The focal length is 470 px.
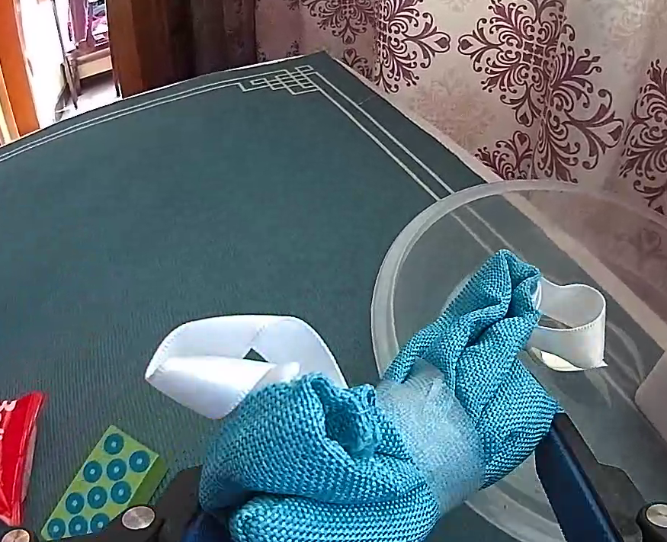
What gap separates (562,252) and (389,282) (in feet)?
0.44

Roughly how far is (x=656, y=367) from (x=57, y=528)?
264 millimetres

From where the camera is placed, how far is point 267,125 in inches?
15.25

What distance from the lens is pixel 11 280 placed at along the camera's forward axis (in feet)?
0.86

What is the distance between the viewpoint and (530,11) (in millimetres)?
353

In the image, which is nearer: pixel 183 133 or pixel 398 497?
pixel 398 497

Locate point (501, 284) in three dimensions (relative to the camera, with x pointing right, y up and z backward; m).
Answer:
(0.041, -0.003, -0.111)

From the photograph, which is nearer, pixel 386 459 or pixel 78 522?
pixel 386 459

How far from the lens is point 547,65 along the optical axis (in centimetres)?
37.0

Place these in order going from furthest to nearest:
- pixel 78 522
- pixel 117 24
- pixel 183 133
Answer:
pixel 117 24, pixel 183 133, pixel 78 522

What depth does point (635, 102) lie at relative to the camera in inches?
9.26

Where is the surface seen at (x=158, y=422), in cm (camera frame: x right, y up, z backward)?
(-8.1, -6.6, -19.5)

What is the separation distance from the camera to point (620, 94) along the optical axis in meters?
0.22

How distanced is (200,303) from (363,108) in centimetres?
24.8

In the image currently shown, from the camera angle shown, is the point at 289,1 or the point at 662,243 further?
the point at 289,1

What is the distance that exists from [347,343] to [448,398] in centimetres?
13.4

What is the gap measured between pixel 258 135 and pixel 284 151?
0.04 m

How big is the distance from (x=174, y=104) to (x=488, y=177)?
0.31 m

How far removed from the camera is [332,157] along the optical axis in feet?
1.14

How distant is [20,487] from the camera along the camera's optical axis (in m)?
0.15

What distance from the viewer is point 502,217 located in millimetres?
263

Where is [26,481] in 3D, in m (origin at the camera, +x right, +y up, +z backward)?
(-0.141, -0.088, -0.161)

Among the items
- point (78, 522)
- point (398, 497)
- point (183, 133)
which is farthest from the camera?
point (183, 133)
